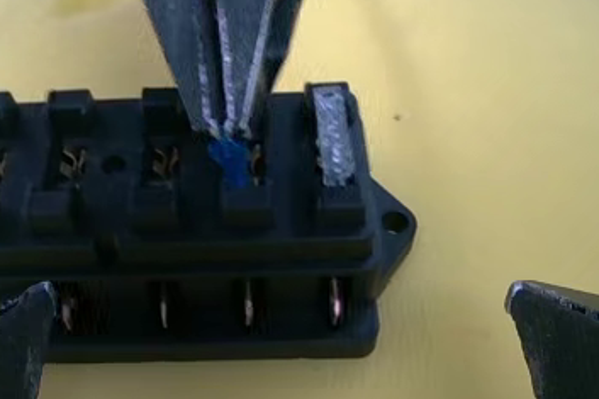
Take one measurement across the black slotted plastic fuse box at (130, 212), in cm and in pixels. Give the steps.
Actual span ≈ 4.6 cm
Opposite edges: (128, 100), (134, 360)
Apparent span = sqrt((134 - 128)^2 + (360 - 100)^2) = 260 px
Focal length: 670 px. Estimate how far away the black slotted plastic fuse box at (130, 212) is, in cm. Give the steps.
Depth = focal length * actual span / apparent span = 670 * 4.6 / 260 = 11.9 cm
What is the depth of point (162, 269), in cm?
10.6
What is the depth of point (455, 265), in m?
0.125
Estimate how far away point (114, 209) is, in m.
0.106
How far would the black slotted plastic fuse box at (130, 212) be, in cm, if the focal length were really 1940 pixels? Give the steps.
Depth = focal length * actual span / apparent span = 1940 * 4.6 / 260 = 34.3 cm
